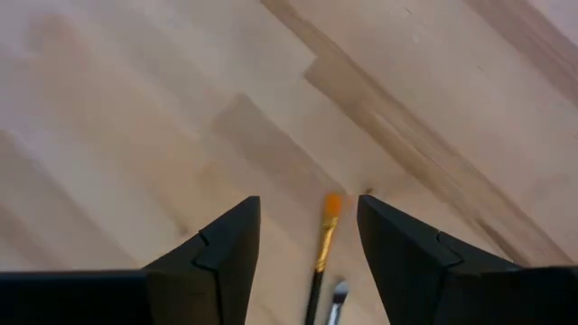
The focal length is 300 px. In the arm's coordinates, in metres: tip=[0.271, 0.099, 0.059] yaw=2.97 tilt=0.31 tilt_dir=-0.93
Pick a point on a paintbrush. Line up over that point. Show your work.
Paintbrush: pixel (331, 208)
Where the gripper would land: (331, 175)
Offset right in the image ≈ 0.000 m
Offset up in the image ≈ -0.019 m
Image right, in the arm's axes = (cos(yaw), sin(yaw)) = (cos(2.97), sin(2.97)) = (-0.985, 0.171)
Image up, in the arm's axes = (-sin(yaw), cos(yaw)) = (-0.171, -0.985)
Move = offset right · image right + offset up · image up = 0.000 · (-0.985, 0.171) + (-0.019) · (-0.171, -0.985) = (0.003, 0.019) m
Target = tip + move = (0.271, 0.099) + (0.003, 0.019) = (0.274, 0.118) m
Length of the move = √(0.003² + 0.019²) = 0.019 m
Lined up already (within 0.02 m)? 0.019 < 0.02, so yes
